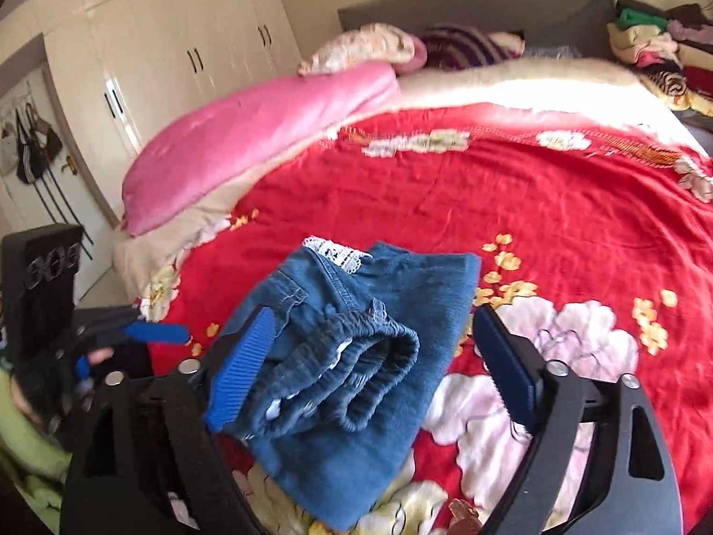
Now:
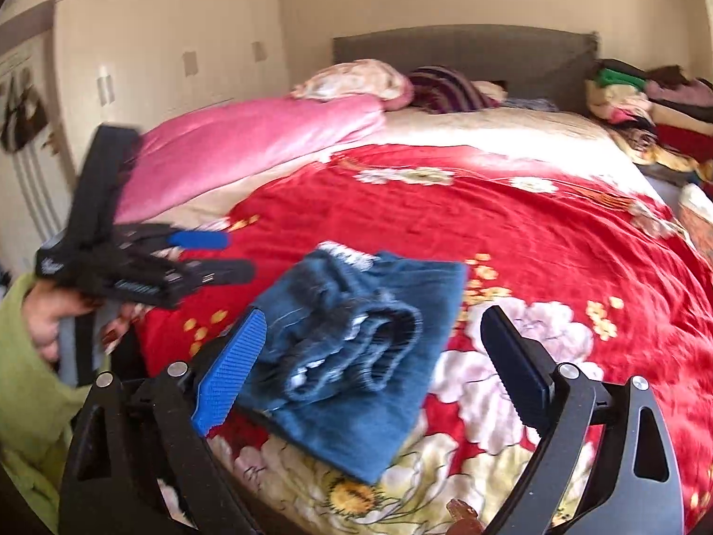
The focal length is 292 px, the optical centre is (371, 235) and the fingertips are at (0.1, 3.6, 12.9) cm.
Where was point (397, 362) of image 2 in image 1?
[382, 397]
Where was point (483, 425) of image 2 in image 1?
[483, 475]
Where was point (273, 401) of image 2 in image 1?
[247, 433]
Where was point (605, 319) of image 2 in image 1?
[654, 322]
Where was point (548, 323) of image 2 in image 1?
[582, 333]
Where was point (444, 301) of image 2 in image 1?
[445, 312]
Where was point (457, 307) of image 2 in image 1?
[465, 317]
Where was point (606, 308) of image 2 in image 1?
[657, 307]
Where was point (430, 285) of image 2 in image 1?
[430, 290]
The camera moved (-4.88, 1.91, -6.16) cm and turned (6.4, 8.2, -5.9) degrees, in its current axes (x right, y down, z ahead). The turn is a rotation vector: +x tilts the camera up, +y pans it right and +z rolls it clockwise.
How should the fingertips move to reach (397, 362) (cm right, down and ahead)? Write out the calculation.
Same point in image 1: (382, 397)
Lens distortion: too large to triangulate
Depth by eye ≈ 21.5 cm
Right of the camera ≈ 2.1 cm
Down from the camera ≈ 10.1 cm
Offset = (right, down, depth) - fingertips = (2.1, 10.1, 21.5) - (0.1, 3.6, 12.9) = (2.0, 6.5, 8.6) cm
Would the fingertips close on that exact spot? no
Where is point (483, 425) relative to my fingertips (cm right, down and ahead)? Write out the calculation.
Same point in image 1: (483, 475)
Lens distortion: too large to triangulate
Depth by eye ≈ 17.1 cm
Right of the camera ≈ 8.3 cm
Down from the camera ≈ 14.1 cm
Offset = (right, down, depth) - fingertips = (8.3, 14.1, 17.1) - (0.1, 3.6, 12.9) = (8.2, 10.5, 4.2) cm
Would the fingertips close on that exact spot? no
